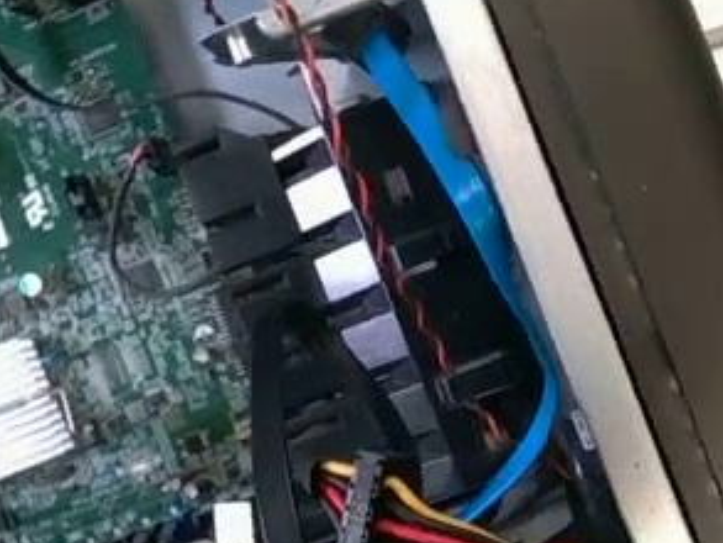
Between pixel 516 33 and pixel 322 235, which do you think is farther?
pixel 322 235

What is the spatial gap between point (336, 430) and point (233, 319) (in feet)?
0.300

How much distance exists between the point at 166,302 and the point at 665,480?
0.219m

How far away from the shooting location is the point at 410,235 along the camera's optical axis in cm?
24.8

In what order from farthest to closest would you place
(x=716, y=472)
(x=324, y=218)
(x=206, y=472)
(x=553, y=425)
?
(x=206, y=472) > (x=324, y=218) > (x=553, y=425) > (x=716, y=472)

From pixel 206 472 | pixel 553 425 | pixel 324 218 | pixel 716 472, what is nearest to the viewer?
pixel 716 472

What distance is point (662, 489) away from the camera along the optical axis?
178mm

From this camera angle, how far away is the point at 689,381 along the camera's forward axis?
176 millimetres

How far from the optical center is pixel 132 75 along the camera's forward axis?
0.357 m

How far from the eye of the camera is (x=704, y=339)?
0.577ft

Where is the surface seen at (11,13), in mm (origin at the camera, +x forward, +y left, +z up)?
(363, 124, 91)

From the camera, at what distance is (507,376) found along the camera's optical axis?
24.4 cm

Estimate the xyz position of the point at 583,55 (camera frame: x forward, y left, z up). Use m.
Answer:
(0.181, -0.042, 0.040)

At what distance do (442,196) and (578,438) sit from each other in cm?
7.4

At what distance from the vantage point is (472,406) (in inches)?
9.73

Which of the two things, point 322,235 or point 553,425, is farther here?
point 322,235

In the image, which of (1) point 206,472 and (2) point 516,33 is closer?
(2) point 516,33

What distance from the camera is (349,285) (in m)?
0.262

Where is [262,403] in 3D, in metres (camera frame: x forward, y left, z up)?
(0.189, 0.019, -0.026)

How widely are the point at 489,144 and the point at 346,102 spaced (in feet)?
0.276

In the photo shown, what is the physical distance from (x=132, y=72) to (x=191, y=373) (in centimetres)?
10.9

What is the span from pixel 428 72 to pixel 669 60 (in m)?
0.051

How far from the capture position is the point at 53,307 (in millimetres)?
361
